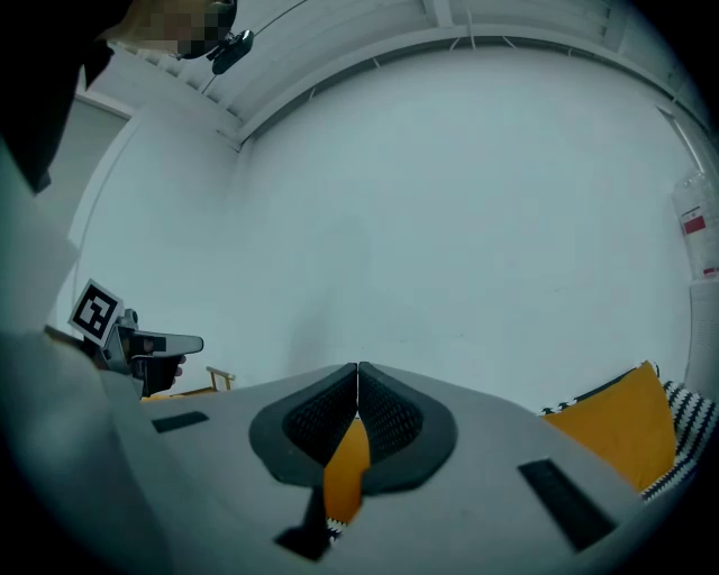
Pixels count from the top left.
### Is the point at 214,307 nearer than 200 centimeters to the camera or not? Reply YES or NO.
YES

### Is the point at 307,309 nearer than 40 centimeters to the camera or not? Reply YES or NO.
NO

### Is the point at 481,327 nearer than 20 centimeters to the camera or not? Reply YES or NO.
NO

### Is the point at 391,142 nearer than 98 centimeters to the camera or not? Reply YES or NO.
YES

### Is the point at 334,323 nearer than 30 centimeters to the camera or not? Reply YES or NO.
NO

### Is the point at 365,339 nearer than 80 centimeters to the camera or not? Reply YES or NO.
YES

